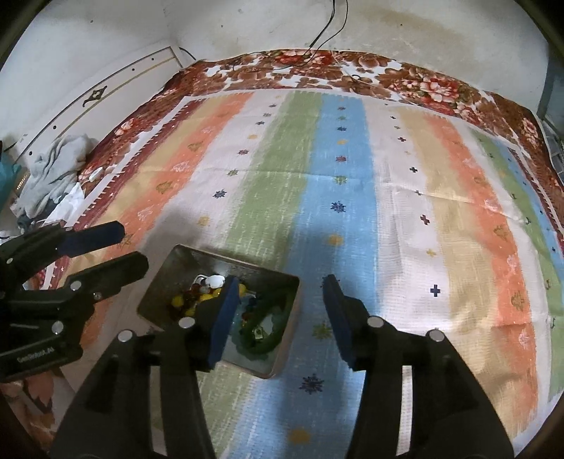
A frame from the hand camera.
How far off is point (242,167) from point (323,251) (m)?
0.221 meters
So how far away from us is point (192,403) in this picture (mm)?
41 millimeters
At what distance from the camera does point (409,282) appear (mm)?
229 millimeters
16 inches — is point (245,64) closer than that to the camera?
no
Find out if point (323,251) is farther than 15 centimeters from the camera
yes
